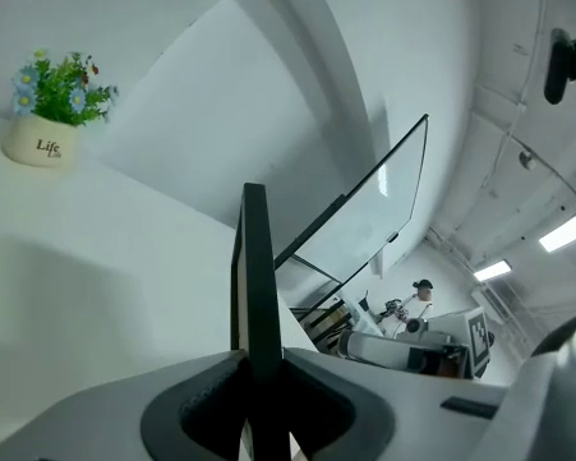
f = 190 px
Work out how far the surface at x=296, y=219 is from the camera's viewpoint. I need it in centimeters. Around 119.0 centimeters.
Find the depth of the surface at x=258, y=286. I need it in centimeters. Around 10.1 centimeters.
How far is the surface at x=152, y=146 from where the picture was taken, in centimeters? Around 49.1 centimeters.
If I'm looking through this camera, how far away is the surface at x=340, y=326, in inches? Around 89.1 inches.
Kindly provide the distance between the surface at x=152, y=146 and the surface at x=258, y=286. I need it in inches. Around 24.8 inches.
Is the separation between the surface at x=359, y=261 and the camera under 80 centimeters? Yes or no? No.
